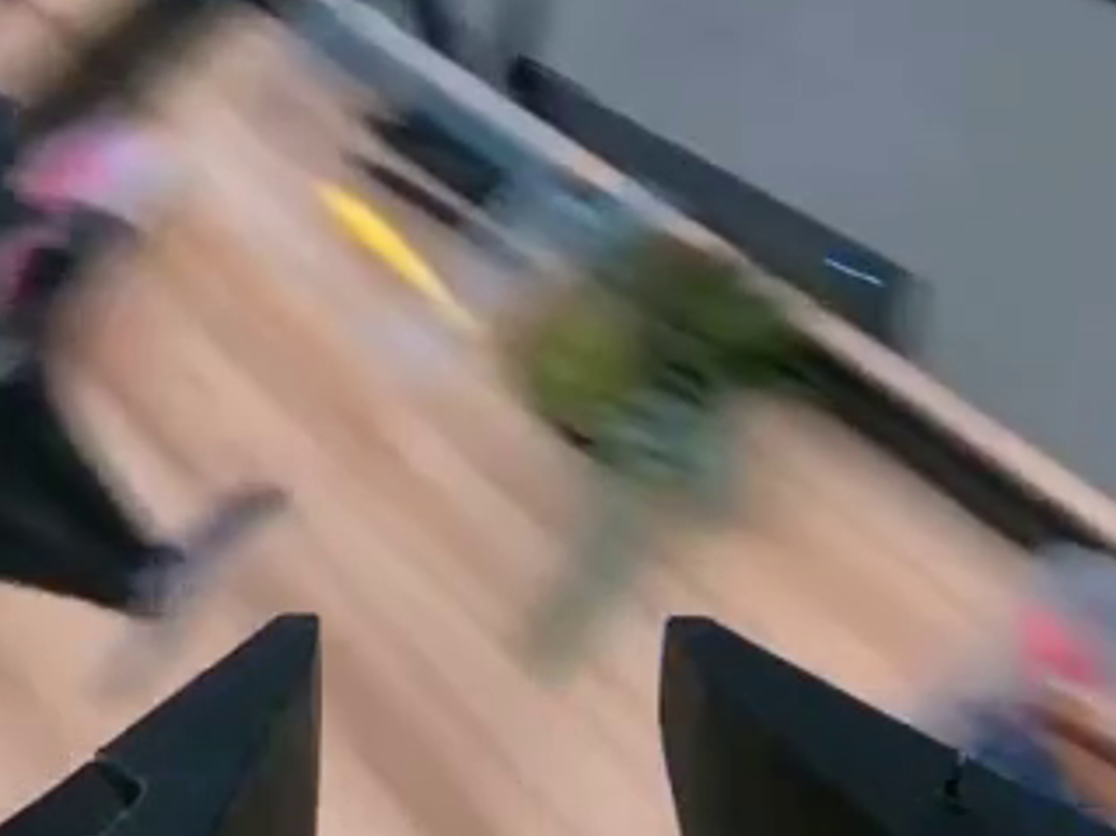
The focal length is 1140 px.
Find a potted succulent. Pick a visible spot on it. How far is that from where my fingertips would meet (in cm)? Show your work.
Where the fingertips would meet: at (505, 657), depth ≈ 10.9 cm
Potted succulent: at (659, 337), depth ≈ 48.7 cm
Forward = object depth - fingertip depth = 48.7 - 10.9 = 37.8 cm
Right of the fingertips ≈ 10.3 cm
Down from the fingertips ≈ -7.3 cm
Distance = √(forward² + right² + down²) = √(37.8² + 10.3² + (-7.3)²) = 39.9 cm
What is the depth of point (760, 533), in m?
0.526
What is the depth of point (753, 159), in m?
1.590
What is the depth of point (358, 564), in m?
0.580
